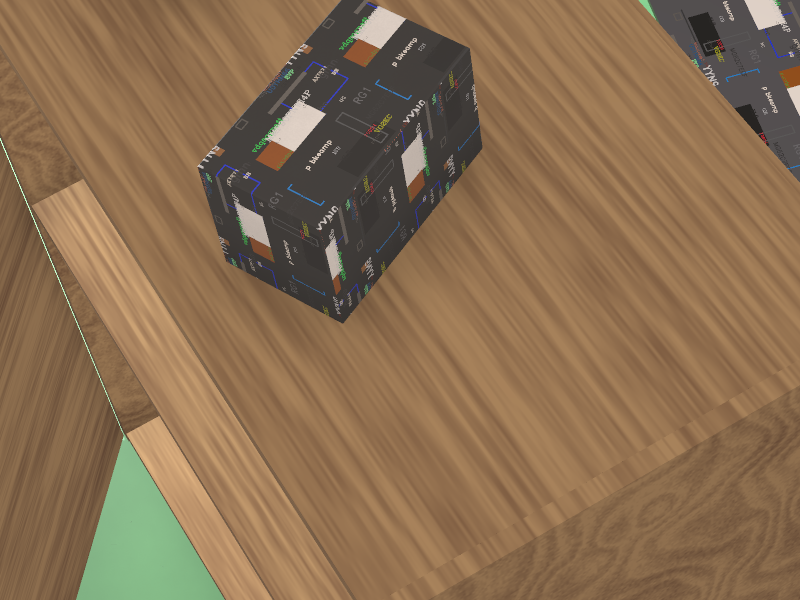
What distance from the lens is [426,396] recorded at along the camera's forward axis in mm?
1011

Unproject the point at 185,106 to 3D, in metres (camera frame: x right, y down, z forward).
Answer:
(-0.105, -0.095, 1.116)

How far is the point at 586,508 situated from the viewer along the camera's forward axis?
3.187ft

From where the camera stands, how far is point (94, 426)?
1647mm

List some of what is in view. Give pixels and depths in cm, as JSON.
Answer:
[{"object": "box", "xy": [343, 156], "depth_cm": 99.4}]

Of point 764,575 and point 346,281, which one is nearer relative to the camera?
point 346,281

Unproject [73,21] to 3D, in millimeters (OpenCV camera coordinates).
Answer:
(-165, -141, 1155)

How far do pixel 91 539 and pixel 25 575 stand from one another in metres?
0.13

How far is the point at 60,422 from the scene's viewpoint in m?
1.57

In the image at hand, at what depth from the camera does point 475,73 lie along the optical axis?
1108 millimetres

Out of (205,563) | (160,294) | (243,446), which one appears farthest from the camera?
(205,563)

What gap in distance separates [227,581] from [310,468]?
653mm

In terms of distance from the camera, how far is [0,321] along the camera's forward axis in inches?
56.82

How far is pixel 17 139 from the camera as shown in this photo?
141.3cm

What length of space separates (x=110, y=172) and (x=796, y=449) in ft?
1.15

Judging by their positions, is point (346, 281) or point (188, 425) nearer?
point (346, 281)

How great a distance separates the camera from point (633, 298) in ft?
3.37

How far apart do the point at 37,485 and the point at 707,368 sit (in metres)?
0.67
